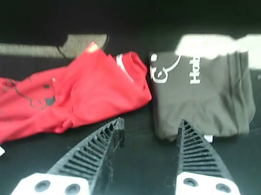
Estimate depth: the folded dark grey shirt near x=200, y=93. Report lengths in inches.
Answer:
That's 12.9 inches.
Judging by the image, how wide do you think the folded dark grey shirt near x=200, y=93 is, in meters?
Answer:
About 0.173 meters, judging by the image.
